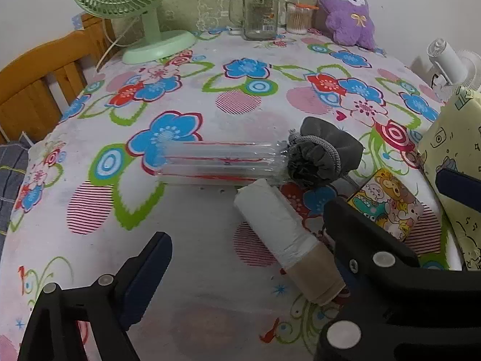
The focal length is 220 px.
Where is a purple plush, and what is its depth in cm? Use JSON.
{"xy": [351, 24], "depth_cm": 38.9}
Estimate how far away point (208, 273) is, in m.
0.132
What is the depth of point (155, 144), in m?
0.208
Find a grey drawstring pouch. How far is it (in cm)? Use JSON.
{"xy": [322, 153], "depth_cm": 14.9}
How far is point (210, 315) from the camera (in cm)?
11.4
